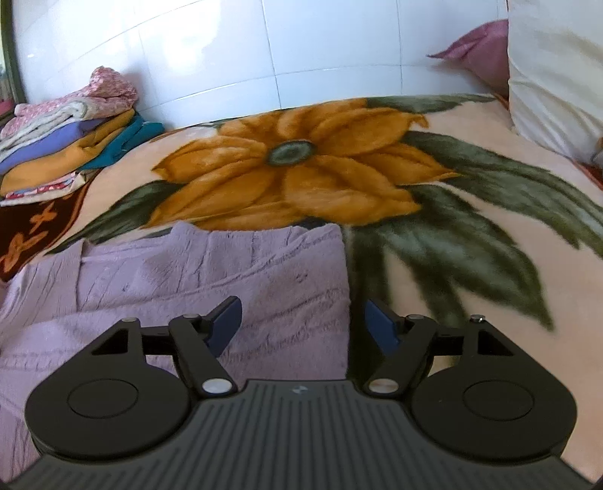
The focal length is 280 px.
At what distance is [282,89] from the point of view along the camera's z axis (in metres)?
0.660

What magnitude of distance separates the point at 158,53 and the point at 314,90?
0.437 metres

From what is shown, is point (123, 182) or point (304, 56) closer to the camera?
point (123, 182)

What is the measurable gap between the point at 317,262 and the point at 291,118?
40.2cm

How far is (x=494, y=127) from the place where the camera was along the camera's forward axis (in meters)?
0.416

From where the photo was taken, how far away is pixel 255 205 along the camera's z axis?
0.348m

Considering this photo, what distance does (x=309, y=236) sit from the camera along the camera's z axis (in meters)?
0.208

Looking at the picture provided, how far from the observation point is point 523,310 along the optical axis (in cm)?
14.2

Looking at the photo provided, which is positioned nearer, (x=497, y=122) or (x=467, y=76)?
(x=497, y=122)

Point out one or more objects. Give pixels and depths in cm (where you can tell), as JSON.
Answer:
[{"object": "tiled wall", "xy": [302, 45], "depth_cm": 58.2}, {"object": "blanket", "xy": [471, 264], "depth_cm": 18.3}, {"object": "pale pillow", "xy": [554, 75]}, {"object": "big orange flower", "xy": [298, 173], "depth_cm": 39.5}]

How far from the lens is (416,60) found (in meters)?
0.596

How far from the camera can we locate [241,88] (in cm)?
65.2

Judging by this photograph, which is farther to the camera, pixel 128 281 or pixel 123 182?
pixel 123 182

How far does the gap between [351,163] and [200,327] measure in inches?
13.77

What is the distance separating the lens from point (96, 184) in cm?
48.2

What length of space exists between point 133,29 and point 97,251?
63.9 cm

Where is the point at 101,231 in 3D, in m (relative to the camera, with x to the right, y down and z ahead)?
(-0.312, -0.007, 0.362)

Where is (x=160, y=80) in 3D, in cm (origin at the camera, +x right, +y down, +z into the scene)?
(-38.1, -42.3, 60.8)
